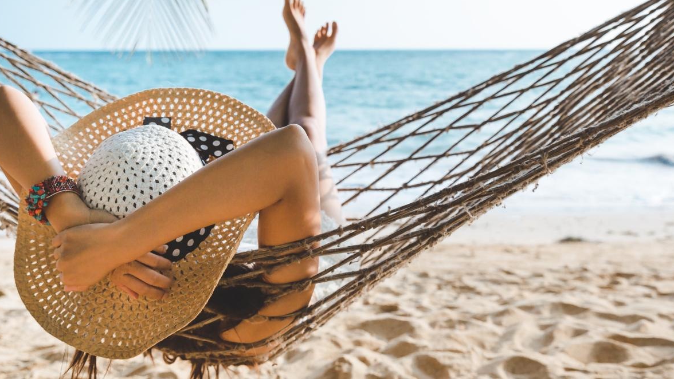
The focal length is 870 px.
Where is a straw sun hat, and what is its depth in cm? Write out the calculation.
Location: (148, 171)
Edges: (78, 348), (194, 91)
Span in the image = sqrt((194 - 78)^2 + (348 - 91)^2) = 282 px
Actual span: about 42.0 cm
Distance from the camera = focal length * actual span / span in the image = 870 * 42.0 / 282 = 129.6 cm
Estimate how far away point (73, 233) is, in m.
1.17
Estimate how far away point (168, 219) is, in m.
1.17
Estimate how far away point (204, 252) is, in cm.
131.9
